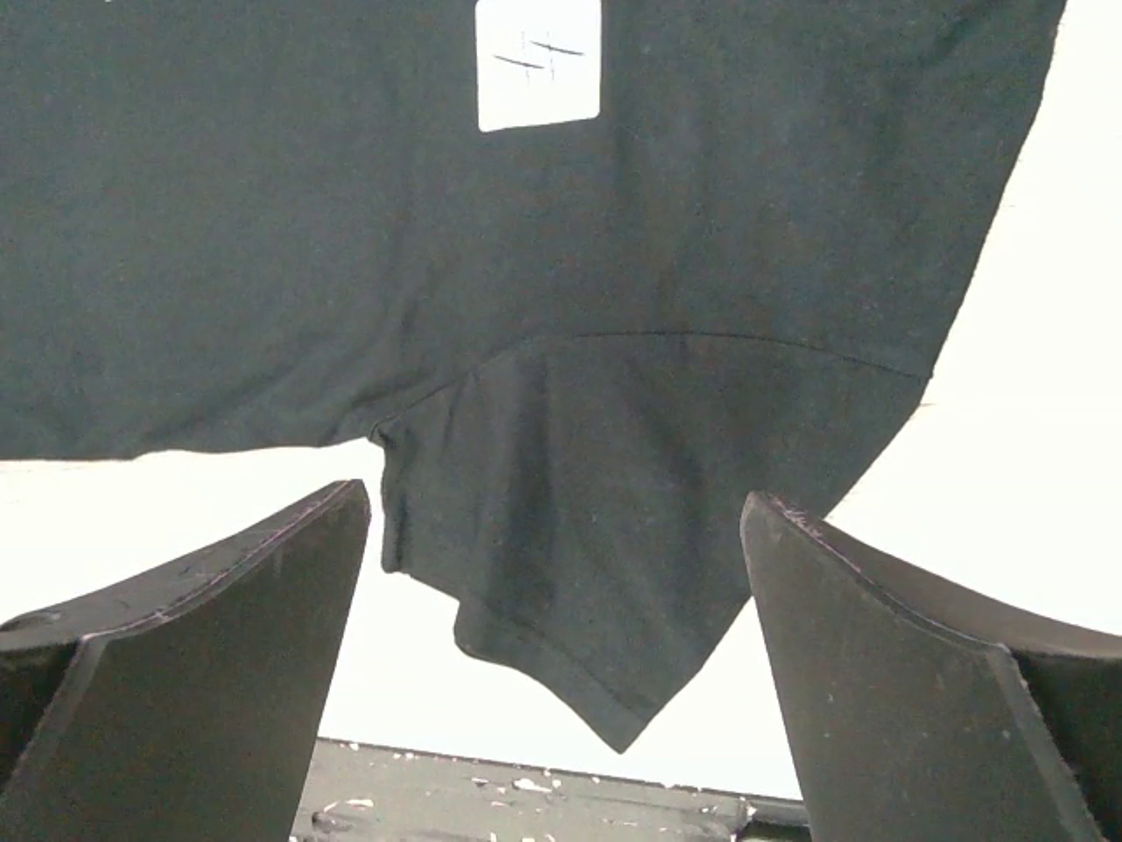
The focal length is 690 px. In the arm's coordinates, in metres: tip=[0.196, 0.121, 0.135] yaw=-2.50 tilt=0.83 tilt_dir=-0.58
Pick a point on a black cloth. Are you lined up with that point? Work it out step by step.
Black cloth: pixel (660, 307)
Spot straight below the gripper: (667, 436)
Offset right in the image ≈ -0.004 m
Offset up in the image ≈ 0.048 m
Image right, in the arm's axes = (cos(yaw), sin(yaw)) = (cos(-2.50), sin(-2.50)) = (-0.801, -0.598)
Image up, in the arm's axes = (-sin(yaw), cos(yaw)) = (0.598, -0.801)
Move = offset right × image right + offset up × image up = -0.004 × (-0.801, -0.598) + 0.048 × (0.598, -0.801) = (0.032, -0.036) m
Target = tip + move = (0.196, 0.121) + (0.032, -0.036) = (0.228, 0.085) m
Distance to move = √(0.032² + (-0.036)²) = 0.048 m
Lined up (within 0.02 m)? 0.048 ≥ 0.02, so no
